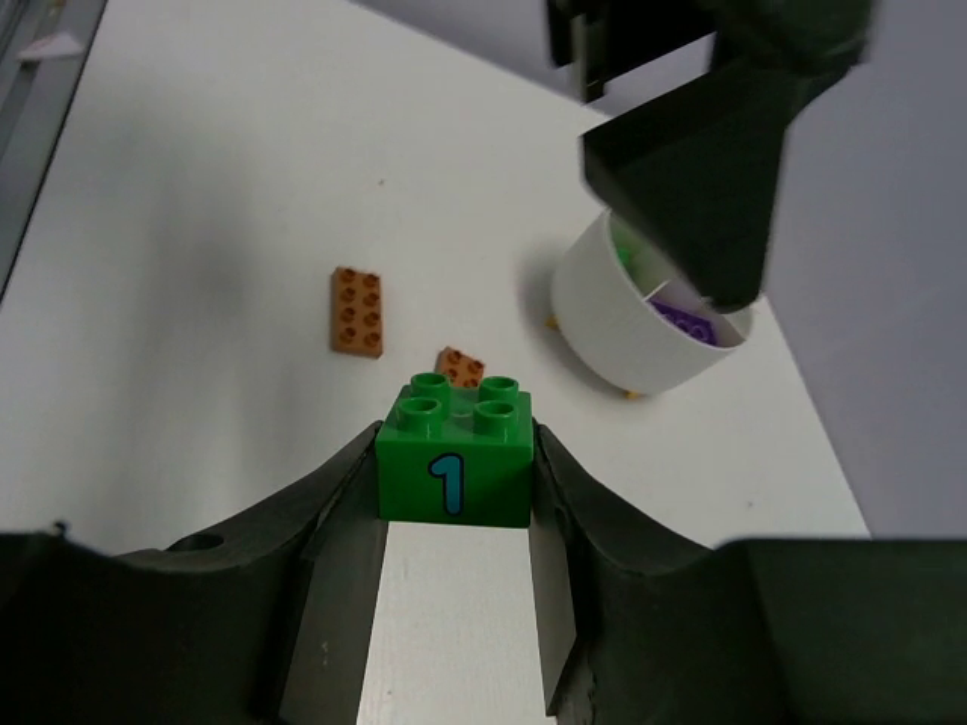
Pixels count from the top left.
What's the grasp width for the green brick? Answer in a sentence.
Side to side, the width of the green brick is about 3.2 centimetres.
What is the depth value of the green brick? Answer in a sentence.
From the lens, the green brick is about 11.8 centimetres away.
